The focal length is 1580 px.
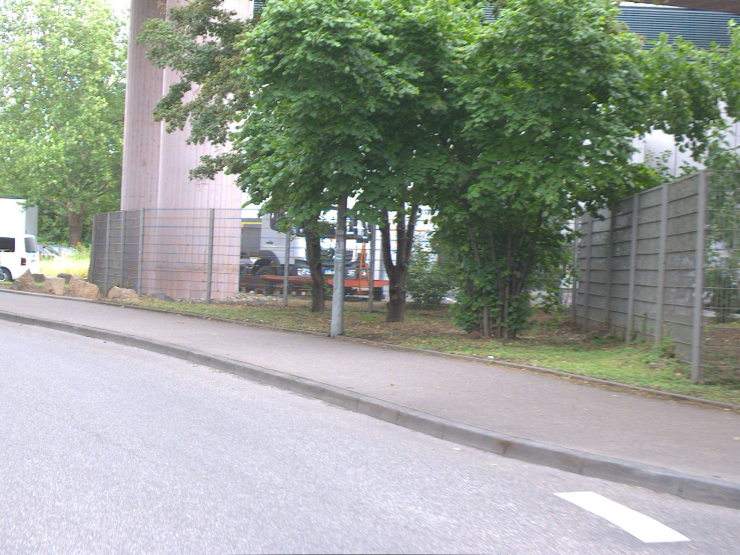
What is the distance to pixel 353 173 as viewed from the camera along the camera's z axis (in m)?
21.1

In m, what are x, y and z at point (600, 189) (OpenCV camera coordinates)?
(3.46, -1.31, 23.89)

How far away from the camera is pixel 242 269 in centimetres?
3708

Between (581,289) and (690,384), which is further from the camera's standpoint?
(581,289)

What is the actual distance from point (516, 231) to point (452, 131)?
2.22m

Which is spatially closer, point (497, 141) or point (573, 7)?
point (573, 7)

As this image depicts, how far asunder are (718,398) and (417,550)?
7.40 m

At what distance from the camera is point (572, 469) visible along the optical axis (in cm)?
1044

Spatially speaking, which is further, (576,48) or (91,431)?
(576,48)

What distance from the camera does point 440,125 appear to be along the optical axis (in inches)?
868

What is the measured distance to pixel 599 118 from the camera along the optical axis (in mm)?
20521

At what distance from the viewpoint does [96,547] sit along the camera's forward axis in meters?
7.99

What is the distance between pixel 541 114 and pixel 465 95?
227cm

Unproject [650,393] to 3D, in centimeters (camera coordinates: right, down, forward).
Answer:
(271, 111, 1537)

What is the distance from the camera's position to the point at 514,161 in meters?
21.0

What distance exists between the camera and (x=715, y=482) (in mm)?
9529

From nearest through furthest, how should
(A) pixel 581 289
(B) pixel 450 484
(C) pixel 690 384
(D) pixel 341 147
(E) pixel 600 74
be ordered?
(B) pixel 450 484 → (C) pixel 690 384 → (D) pixel 341 147 → (E) pixel 600 74 → (A) pixel 581 289

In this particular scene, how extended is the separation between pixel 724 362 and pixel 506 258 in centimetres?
687

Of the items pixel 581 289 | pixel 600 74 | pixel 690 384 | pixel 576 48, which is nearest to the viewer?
pixel 690 384

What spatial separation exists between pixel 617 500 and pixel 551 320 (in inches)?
763

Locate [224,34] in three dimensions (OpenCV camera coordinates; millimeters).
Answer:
(-2713, -4501, 29481)

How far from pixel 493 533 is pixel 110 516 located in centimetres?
219

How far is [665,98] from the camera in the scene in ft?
73.7
